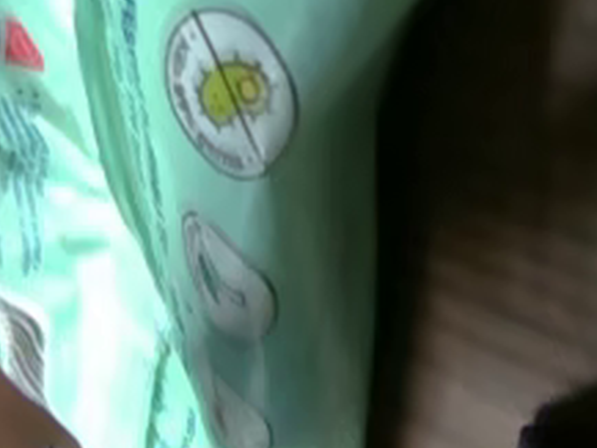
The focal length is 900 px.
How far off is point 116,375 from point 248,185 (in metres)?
0.053

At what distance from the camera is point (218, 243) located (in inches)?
3.07

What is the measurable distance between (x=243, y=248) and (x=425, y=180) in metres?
0.025

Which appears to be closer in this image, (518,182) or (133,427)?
(518,182)

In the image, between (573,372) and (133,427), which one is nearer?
(573,372)

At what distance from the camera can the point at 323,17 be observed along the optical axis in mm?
61

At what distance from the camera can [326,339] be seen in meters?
0.085

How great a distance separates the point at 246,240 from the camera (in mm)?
76

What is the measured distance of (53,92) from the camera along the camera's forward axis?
0.097 m

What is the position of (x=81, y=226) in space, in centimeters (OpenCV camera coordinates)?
(-2.7, 0.0, 10.9)

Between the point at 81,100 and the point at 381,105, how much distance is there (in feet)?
0.104

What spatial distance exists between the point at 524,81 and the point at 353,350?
3.1 centimetres

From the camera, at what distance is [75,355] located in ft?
0.395

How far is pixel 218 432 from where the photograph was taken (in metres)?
0.095

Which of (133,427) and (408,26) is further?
(133,427)

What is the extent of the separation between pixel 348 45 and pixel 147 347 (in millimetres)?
58

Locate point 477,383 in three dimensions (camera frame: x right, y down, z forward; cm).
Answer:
(1.9, 1.7, 9.9)

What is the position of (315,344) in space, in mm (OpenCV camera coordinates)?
(1, 11, 84)

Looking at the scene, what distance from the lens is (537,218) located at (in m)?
0.085

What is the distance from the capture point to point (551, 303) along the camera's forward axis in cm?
8.8
